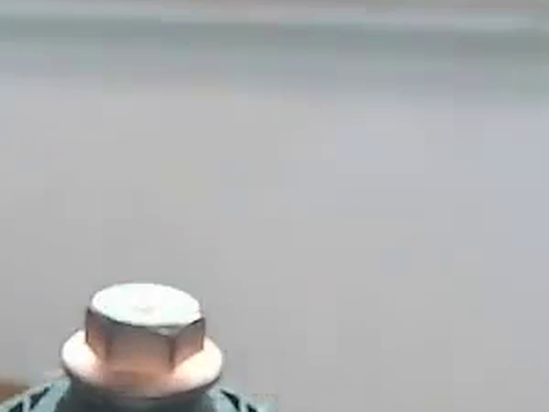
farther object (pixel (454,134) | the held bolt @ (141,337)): Pixel (454,134)
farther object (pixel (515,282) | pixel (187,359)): Pixel (515,282)
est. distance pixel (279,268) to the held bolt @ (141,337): 38 centimetres
